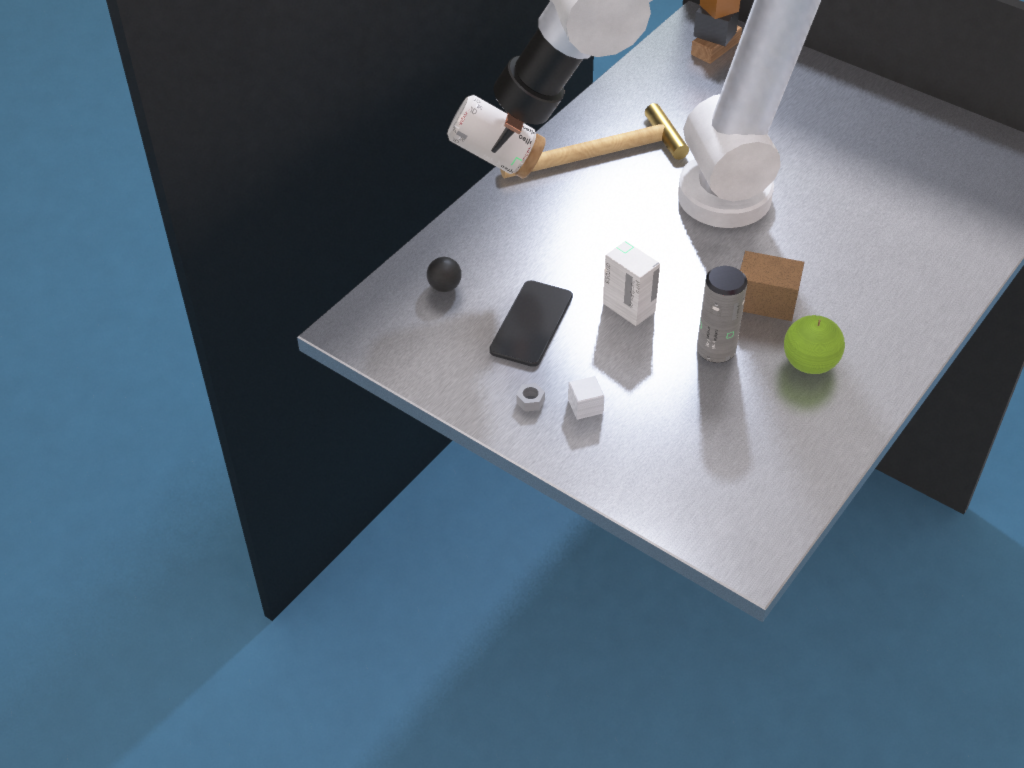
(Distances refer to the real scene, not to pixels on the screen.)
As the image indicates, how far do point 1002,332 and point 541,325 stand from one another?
3.227ft

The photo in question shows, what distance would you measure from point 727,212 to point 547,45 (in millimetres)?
414

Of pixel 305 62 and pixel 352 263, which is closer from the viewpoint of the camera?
pixel 305 62

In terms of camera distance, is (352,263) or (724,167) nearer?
(724,167)

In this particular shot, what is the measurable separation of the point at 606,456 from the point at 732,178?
1.564ft

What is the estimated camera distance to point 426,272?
6.372 feet

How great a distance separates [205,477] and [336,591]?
1.317ft

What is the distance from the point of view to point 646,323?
1913mm

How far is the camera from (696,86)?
2.263m

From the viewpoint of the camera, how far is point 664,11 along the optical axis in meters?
3.966

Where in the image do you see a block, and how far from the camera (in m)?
(586, 397), 1.777 m

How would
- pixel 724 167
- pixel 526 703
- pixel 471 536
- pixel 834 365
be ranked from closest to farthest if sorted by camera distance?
1. pixel 834 365
2. pixel 724 167
3. pixel 526 703
4. pixel 471 536

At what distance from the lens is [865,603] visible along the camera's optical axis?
266.5cm

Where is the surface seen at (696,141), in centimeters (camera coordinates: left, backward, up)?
(-26.2, -200.0, 34.5)

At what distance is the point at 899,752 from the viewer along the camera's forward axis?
246.2cm

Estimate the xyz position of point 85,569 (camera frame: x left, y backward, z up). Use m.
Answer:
(0.827, -2.729, -0.360)

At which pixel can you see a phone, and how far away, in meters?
(531, 323), 1.903 meters

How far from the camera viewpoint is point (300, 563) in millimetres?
2635

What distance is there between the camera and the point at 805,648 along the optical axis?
2601mm
